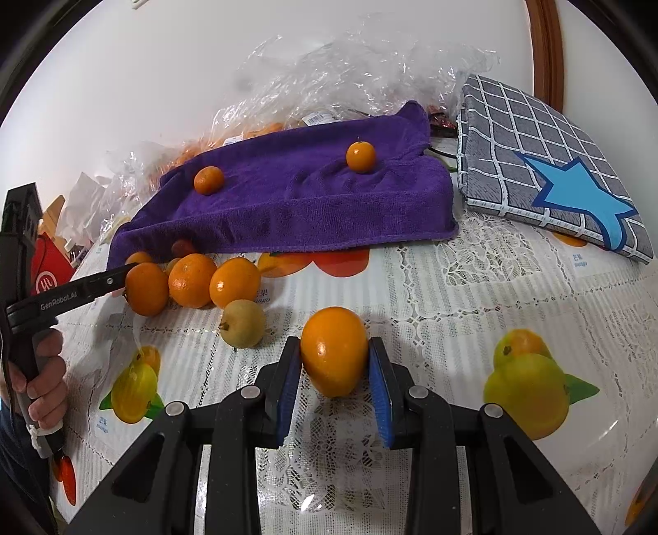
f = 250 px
At what distance from the camera does the surface at (450, 384) appear, in centimetres? Tell me briefly.
Looks like 10.7cm.
How far is the surface at (235, 131) from where the picture was taken, in centimetres? Answer in a sentence.
The surface at (235, 131) sits about 37.8cm away.
What is the depth value of the surface at (505, 299), in centimetres? Tell me briefly.
12.9cm.
Judging from the image, how far is the surface at (377, 150) from the surface at (390, 167), in centimetres? Tell me briefly.
About 7.5cm, straight-line.
How far from the camera would you say the surface at (390, 167) is, in centimetres? Tell me briefly.
Close to 21.7cm.
Work out which of the surface at (406, 340) and the surface at (377, 150) is closer to the camera. Answer in a sentence.
The surface at (406, 340) is closest.
Find the distance between the surface at (267, 115) and the surface at (406, 340). In centimetres, please. Tell me briefly.
roughly 43.2cm
Is the surface at (267, 115) less than 50cm out from the lens? Reply YES or NO.
YES
